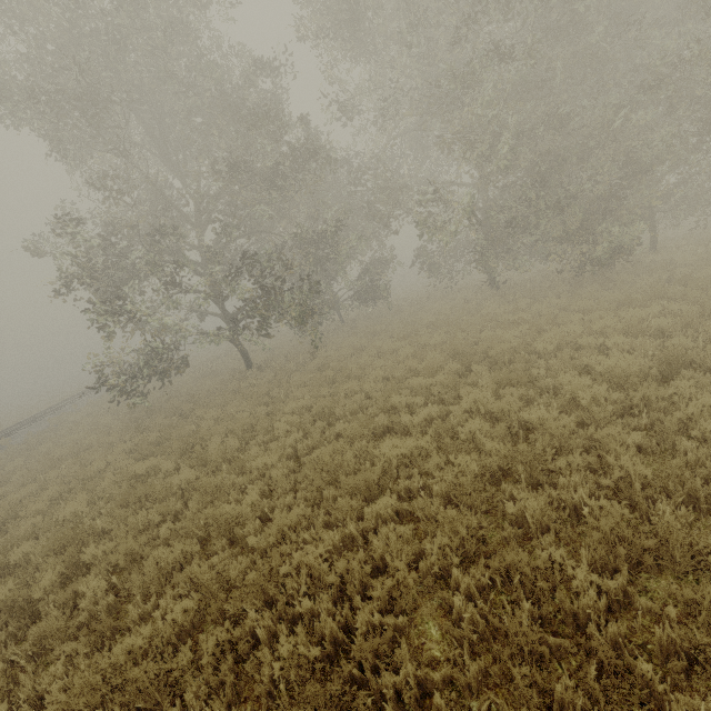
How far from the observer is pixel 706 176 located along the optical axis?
1678 centimetres

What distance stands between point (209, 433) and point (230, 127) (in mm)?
12328

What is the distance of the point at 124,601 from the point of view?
563cm

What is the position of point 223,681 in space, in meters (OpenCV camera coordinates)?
(-1.41, 3.50, 3.82)

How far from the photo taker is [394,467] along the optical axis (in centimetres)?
650

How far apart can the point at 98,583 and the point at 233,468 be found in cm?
339

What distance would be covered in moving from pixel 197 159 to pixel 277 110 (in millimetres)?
4313

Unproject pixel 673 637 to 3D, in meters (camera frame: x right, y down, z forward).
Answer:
(2.53, 2.24, 2.82)

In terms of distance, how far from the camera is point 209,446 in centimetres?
952

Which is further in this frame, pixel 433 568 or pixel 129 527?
pixel 129 527

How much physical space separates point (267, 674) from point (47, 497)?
10.0m

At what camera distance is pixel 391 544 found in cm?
448

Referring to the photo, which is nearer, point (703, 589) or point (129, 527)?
point (703, 589)

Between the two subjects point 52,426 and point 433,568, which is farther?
point 52,426

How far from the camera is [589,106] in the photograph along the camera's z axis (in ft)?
43.4

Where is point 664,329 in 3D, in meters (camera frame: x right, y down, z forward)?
(7.41, -0.63, 8.52)

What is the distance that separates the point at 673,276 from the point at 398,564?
14976 mm

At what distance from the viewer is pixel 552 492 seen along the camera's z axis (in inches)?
186

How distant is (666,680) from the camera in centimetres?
286

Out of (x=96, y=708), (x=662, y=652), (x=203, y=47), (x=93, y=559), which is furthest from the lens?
(x=203, y=47)

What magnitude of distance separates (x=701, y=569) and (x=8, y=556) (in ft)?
36.9

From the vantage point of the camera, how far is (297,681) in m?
3.68

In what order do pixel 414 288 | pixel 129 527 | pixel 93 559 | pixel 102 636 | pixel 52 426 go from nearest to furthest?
pixel 102 636
pixel 93 559
pixel 129 527
pixel 52 426
pixel 414 288
